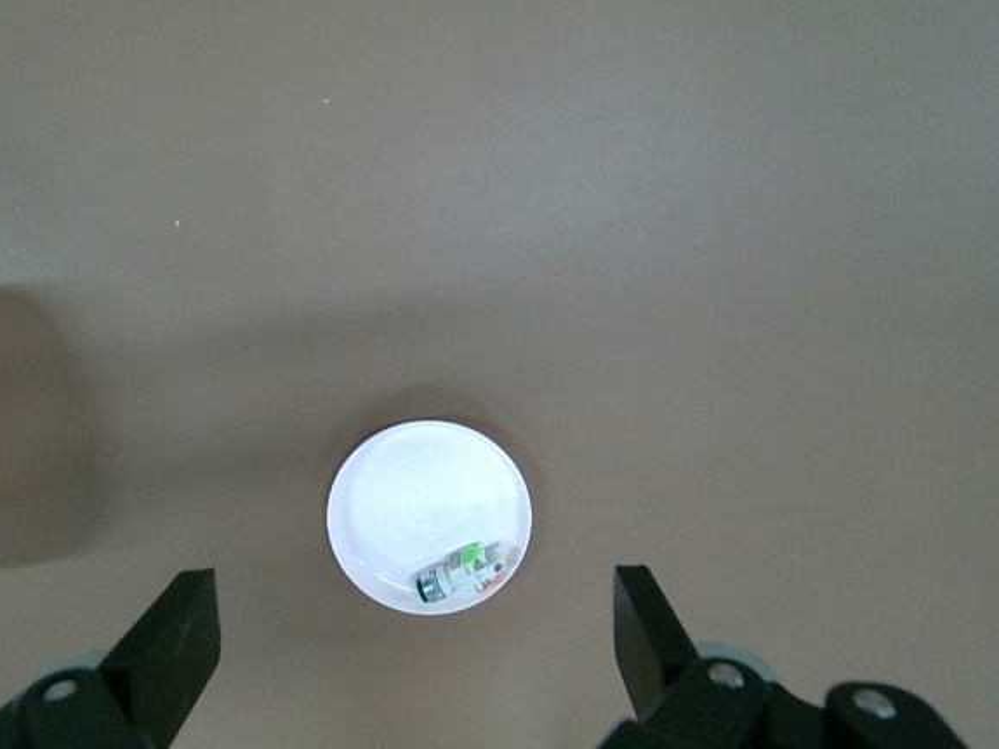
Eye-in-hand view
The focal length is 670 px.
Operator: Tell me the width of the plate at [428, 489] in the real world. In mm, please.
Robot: That'd be about 184 millimetres.
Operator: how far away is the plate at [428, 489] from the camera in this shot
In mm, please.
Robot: Roughly 615 millimetres from the viewpoint.
